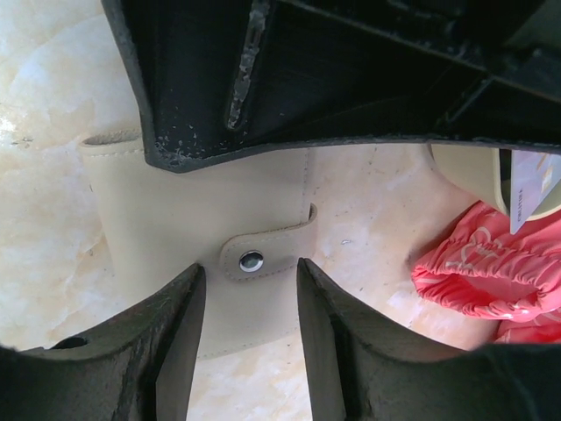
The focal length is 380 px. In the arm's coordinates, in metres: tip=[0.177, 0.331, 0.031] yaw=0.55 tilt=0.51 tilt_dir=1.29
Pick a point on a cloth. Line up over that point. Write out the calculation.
Cloth: at (541, 278)
Going straight down, the gripper lands at: (247, 263)
Gap right in the image ≈ 0.110 m
Gap up in the image ≈ -0.006 m
Image right, in the arm's axes = (cos(yaw), sin(yaw)) = (cos(0.55), sin(0.55)) = (0.853, 0.523)
Image up, in the arm's axes = (-sin(yaw), cos(yaw)) = (-0.523, 0.853)
Move = gap right × image right + gap up × image up = 0.110 × (0.853, 0.523) + (-0.006) × (-0.523, 0.853) = (0.097, 0.052) m
Goal = tip + move = (0.177, 0.331) + (0.097, 0.052) = (0.274, 0.383) m
Distance to move = √(0.097² + 0.052²) = 0.110 m
Already lined up (within 0.02 m)? 0.110 ≥ 0.02, so no
